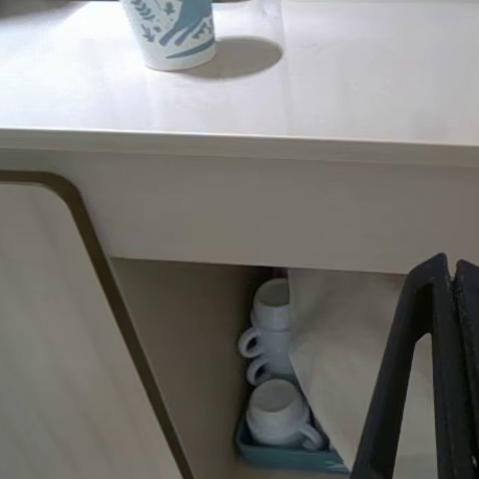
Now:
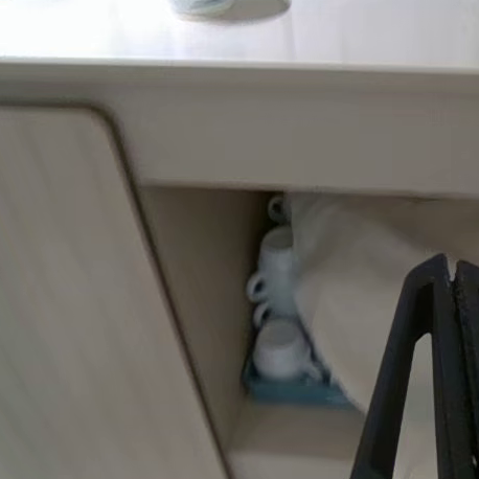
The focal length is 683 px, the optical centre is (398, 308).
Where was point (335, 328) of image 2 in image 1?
[335, 395]
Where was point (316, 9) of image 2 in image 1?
[314, 58]
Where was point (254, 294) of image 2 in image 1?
[247, 350]
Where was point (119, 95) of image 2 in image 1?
[81, 166]
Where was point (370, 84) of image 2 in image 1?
[374, 157]
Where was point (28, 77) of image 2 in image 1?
out of view
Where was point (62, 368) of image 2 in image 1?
[32, 445]
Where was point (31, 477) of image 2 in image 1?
out of view
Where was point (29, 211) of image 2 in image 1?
out of view
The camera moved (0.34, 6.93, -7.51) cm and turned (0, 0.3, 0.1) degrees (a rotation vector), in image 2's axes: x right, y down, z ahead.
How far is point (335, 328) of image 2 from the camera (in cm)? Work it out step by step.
In image 1: (335, 395)
Lens distortion: small
With the camera's turn undone = (335, 395) rotated by (0, -0.3, -0.1) degrees = (332, 395)
Disparity in y = 395 − 328 = 67 px
Pixels from centre = 395 − 308 = 87 px
Depth = (focal length × move down − pixels from centre × move ahead) / disparity = (683 × 6.93 − 87 × (-7.51)) / 67 = (4733.19 − (-653.37)) / 67 = 5386.56 / 67 = 80.4 cm
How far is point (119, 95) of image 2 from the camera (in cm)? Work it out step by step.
In image 1: (81, 166)
Lens distortion: small
With the camera's turn undone = (81, 166) rotated by (0, -0.3, -0.1) degrees = (76, 166)
Disparity in y = 166 − 95 = 71 px
Pixels from centre = 166 − 308 = -142 px
Depth = (focal length × move down − pixels from centre × move ahead) / disparity = (683 × 6.93 − (-142) × (-7.51)) / 71 = (4733.19 − 1066.42) / 71 = 3666.77 / 71 = 51.6 cm
